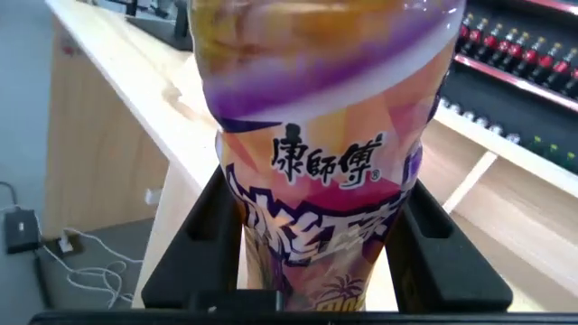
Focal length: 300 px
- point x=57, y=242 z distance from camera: 1.27 metres
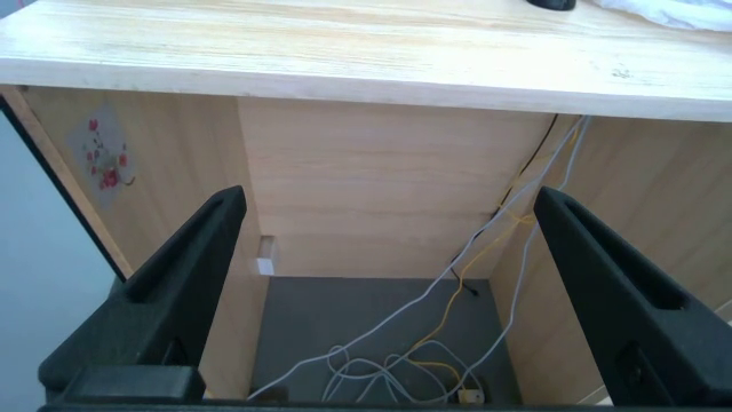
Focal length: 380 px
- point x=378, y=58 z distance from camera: 0.29 metres
